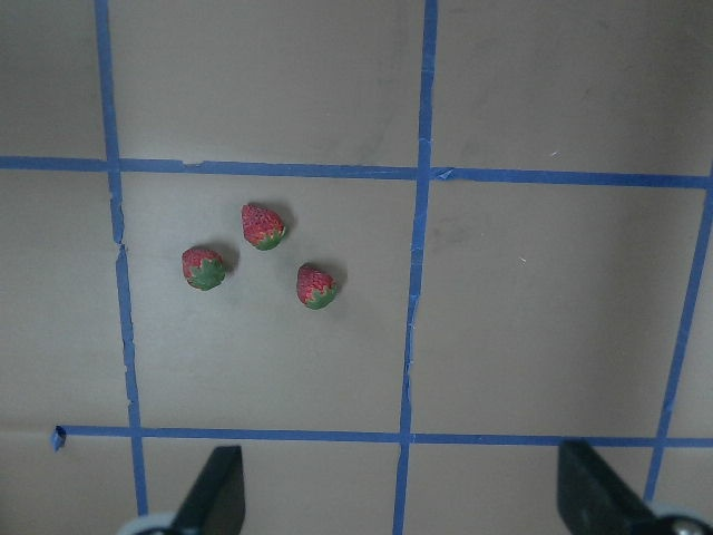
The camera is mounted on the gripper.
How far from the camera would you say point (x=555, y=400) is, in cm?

46.2 cm

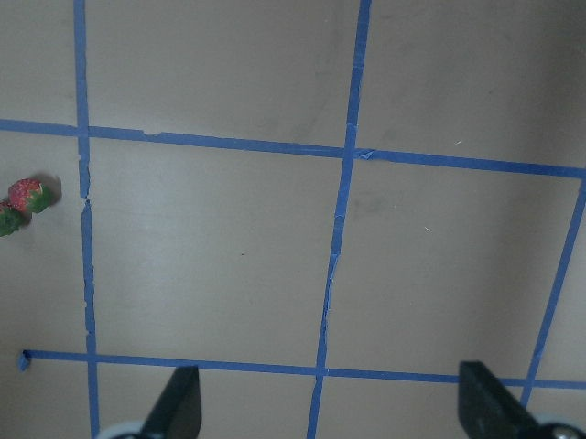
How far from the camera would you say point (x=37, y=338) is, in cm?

43.8 cm

